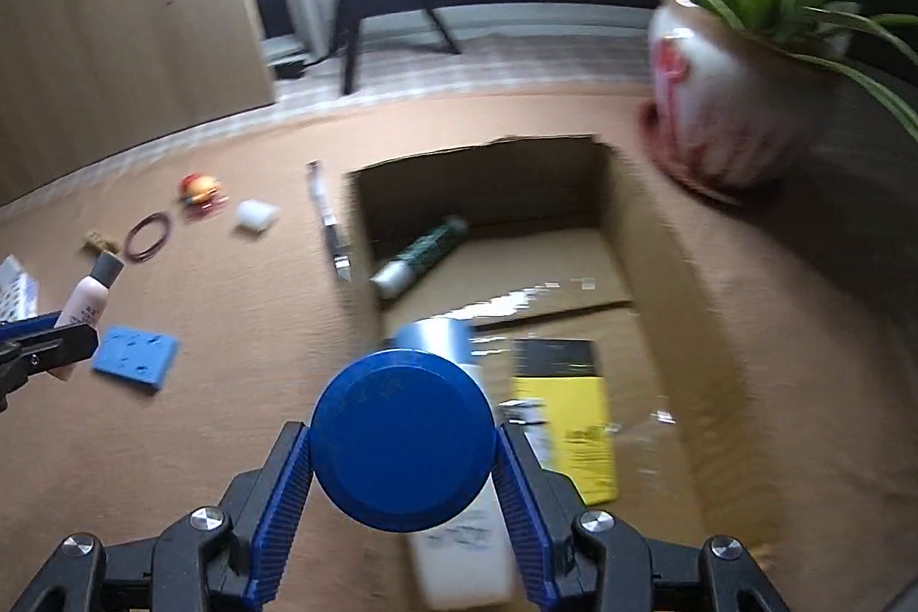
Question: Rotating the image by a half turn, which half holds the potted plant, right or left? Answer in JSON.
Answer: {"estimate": "left"}

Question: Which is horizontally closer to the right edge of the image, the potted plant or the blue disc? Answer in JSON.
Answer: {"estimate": "the potted plant"}

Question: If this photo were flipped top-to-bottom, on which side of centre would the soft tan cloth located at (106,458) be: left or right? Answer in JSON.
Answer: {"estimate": "left"}

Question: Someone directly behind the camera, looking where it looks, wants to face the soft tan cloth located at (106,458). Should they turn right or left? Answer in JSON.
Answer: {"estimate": "left"}

